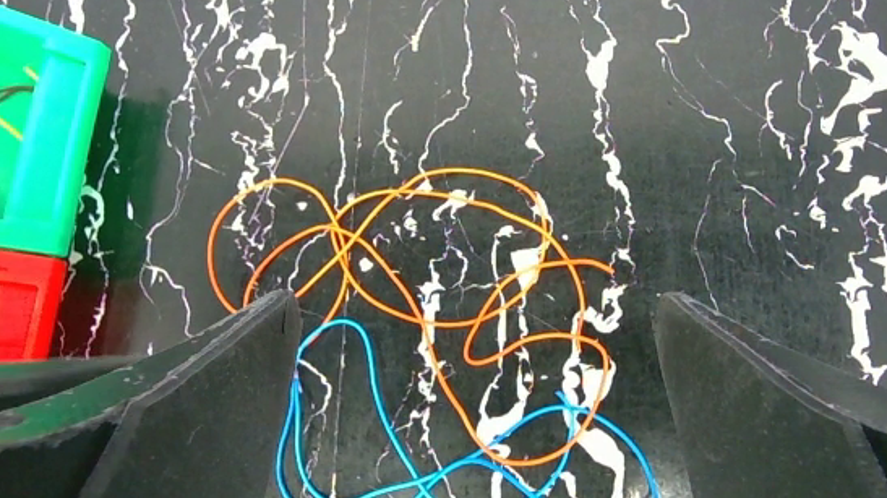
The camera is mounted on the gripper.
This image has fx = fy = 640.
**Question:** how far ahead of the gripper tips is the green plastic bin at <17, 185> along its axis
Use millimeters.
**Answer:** Around 133 mm forward.

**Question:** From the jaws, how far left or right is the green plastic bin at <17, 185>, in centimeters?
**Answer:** About 22.7 cm left.

